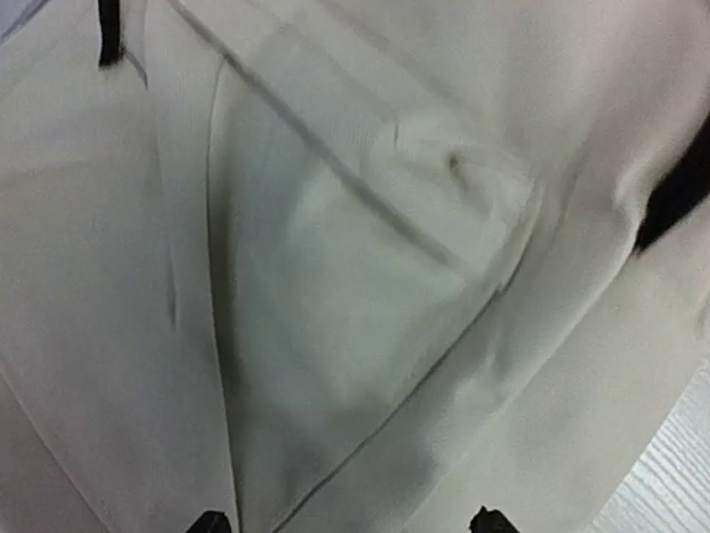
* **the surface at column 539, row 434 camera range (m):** 0.183
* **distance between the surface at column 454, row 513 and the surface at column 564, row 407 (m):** 0.061
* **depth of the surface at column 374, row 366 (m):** 0.187
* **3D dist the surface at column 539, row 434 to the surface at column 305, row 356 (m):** 0.099
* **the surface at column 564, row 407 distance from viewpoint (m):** 0.184
